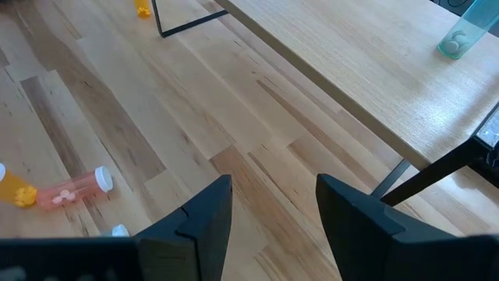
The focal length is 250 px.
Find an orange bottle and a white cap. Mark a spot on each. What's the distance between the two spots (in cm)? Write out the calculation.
Orange bottle: pixel (18, 191), depth ≈ 24.0 cm
White cap: pixel (103, 176), depth ≈ 25.6 cm
Difference across the image ≈ 7.4 cm
Depth difference = 25.6 - 24.0 = 1.6 cm
Total distance = sqrt(difference across the image^2 + depth difference^2) = sqrt(7.4^2 + 1.6^2) = 7.6 cm
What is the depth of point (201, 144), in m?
0.314
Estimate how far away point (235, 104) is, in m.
0.354
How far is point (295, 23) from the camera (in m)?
0.225
